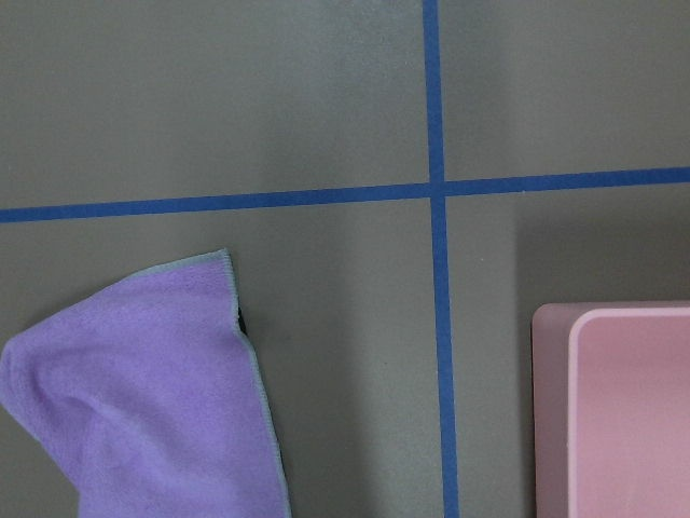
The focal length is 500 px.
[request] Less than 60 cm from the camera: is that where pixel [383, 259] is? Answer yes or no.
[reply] Yes
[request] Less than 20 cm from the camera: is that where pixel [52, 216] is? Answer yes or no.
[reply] No
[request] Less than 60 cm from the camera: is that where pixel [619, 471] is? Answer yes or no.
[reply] Yes
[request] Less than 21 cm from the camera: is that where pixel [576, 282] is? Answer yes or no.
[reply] No
